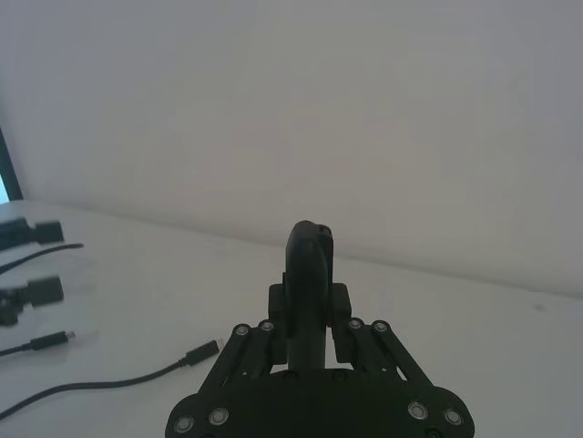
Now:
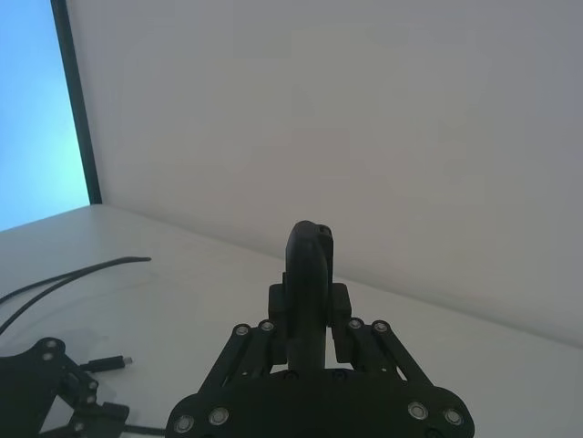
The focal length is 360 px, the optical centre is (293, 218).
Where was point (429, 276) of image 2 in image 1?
[344, 234]
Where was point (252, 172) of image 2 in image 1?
[178, 154]
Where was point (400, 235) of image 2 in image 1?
[316, 201]
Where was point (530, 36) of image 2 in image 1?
[400, 23]
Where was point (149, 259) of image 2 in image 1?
[83, 246]
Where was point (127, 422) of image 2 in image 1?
[75, 385]
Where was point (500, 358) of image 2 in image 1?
[398, 292]
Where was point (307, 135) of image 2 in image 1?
[225, 116]
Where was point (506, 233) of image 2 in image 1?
[400, 190]
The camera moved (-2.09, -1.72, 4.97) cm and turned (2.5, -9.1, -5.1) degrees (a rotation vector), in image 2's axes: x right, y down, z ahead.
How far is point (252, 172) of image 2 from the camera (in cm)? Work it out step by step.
In image 1: (178, 154)
Lens distortion: small
With the camera's turn undone = (178, 154) rotated by (-2.5, 9.1, 5.1) degrees = (244, 165)
Parallax in x = 244 - 252 = -8 px, too small to triangulate
Estimated depth ≈ 53.3 cm
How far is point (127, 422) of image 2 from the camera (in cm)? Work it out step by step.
In image 1: (75, 385)
Lens distortion: small
With the camera's turn undone = (75, 385) rotated by (-2.5, 9.1, 5.1) degrees = (130, 373)
Parallax in y = 373 - 422 = -49 px
Pixels from centre = 373 - 218 = 155 px
Depth = (focal length · move down - pixels from centre · move ahead) / parallax = (360 · (-1.72) - 155 · 4.97) / (-49) = (-619.2 - 770.35) / (-49) = -1389.55 / (-49) = 28.4 cm
